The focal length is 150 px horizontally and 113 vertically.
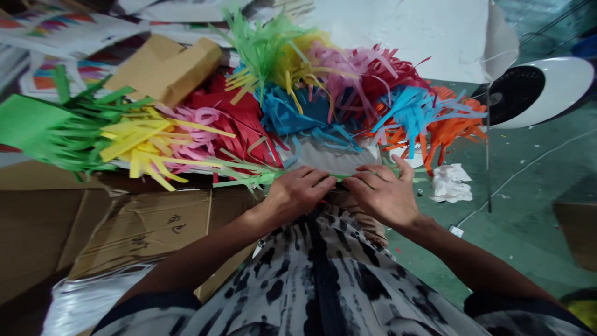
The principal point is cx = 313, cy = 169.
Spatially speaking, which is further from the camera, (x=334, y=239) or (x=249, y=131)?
(x=334, y=239)

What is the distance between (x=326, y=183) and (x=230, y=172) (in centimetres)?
18.9

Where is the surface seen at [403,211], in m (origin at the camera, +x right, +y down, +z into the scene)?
(0.129, 0.080, 0.211)

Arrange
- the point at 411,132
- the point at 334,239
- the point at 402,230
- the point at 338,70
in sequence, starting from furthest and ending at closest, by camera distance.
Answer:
the point at 334,239 > the point at 411,132 > the point at 338,70 > the point at 402,230

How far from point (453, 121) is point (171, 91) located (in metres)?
0.489

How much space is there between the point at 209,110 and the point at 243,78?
0.360ft

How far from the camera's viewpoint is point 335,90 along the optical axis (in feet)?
0.881

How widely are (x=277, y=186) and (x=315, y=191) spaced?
58mm

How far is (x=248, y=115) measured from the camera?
10.96 inches

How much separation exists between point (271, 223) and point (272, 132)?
0.226 meters

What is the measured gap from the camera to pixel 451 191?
25.6 cm

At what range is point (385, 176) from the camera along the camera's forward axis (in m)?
0.224

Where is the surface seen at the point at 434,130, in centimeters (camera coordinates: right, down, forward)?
(23.4, -9.8, 28.3)

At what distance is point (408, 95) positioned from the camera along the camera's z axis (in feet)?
0.876

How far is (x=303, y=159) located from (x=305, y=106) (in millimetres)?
136

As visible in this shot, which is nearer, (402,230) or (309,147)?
(402,230)

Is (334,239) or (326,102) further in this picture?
(334,239)

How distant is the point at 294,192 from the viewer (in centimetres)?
20.8

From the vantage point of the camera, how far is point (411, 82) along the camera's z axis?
0.254 m

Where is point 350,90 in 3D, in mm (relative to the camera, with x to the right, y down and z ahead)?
(70, -193, 274)

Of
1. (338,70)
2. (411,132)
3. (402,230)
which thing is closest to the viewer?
(402,230)

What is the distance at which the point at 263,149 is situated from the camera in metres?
0.295

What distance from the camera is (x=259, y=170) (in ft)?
0.914
